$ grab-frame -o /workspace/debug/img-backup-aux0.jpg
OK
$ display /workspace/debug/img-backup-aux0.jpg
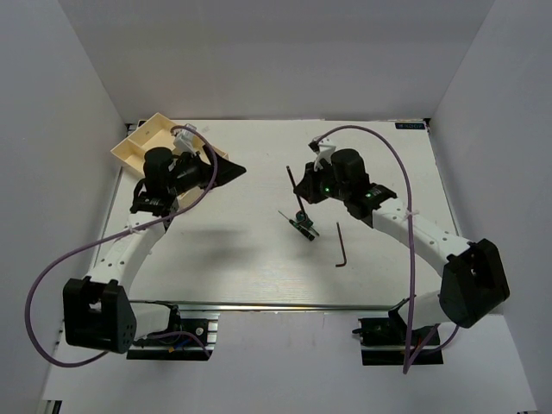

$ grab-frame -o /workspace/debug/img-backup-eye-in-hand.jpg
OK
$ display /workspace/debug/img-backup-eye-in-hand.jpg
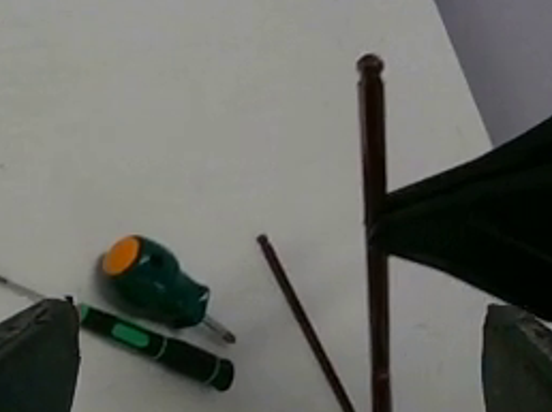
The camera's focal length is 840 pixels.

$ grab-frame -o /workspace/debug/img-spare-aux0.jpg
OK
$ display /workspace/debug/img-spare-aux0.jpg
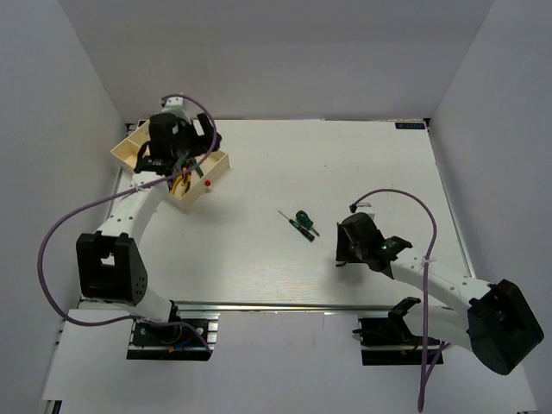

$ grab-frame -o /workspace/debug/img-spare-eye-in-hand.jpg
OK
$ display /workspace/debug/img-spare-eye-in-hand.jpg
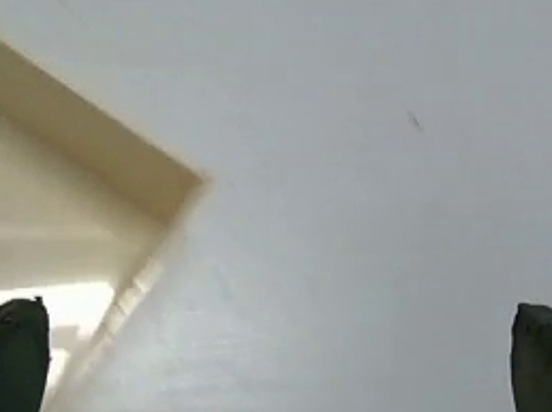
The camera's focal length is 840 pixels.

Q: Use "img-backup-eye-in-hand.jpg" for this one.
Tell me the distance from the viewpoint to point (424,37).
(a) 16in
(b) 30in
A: (b)
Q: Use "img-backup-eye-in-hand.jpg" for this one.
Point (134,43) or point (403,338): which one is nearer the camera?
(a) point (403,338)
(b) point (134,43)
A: (b)
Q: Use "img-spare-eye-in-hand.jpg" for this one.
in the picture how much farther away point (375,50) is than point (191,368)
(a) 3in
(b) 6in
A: (a)
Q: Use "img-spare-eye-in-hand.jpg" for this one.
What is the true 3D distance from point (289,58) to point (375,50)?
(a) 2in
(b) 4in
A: (a)
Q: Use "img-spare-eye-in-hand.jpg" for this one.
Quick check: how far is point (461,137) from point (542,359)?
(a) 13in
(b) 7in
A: (a)
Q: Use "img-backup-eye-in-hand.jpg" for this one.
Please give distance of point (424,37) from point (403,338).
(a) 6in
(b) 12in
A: (b)
